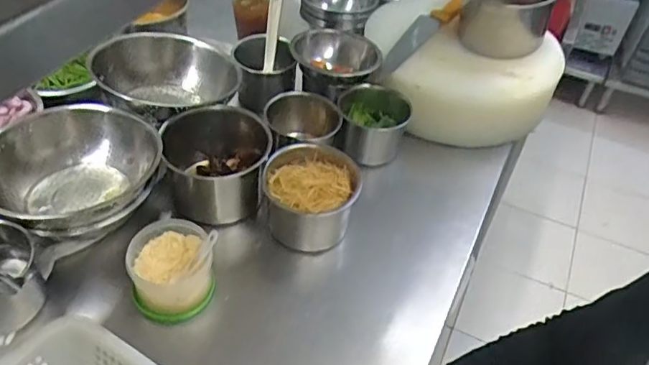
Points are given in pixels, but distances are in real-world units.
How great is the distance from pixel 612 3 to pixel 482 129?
1198 mm

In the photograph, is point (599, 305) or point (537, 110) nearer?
point (599, 305)

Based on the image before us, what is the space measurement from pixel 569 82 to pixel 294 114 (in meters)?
1.38

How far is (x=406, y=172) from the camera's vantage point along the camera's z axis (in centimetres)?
83.9

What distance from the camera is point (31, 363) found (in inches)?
20.64

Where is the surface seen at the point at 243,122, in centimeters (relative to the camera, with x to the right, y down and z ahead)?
(-11.3, -8.3, 75.7)

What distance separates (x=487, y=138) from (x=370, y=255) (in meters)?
0.33

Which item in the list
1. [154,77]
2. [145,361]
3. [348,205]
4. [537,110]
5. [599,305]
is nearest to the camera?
[599,305]

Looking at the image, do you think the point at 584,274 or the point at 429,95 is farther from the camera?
the point at 584,274

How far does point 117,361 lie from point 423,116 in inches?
22.69

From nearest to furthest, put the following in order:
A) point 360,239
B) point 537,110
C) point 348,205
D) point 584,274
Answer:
1. point 348,205
2. point 360,239
3. point 537,110
4. point 584,274

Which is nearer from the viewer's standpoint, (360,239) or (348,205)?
(348,205)

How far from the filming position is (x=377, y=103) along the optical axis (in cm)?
85.5

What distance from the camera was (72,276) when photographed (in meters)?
0.69

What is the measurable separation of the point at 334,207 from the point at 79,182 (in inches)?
13.54

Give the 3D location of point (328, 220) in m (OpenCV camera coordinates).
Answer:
(0.005, 0.047, 0.688)

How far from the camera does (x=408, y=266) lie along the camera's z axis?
0.75m

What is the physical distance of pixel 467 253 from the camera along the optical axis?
30.11 inches

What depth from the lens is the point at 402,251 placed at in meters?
0.76

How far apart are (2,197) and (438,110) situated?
2.047 feet

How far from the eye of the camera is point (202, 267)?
0.65 meters

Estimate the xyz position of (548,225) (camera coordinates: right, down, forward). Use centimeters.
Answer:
(70.0, 13.4, 171.1)

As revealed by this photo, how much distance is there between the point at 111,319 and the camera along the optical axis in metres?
0.63
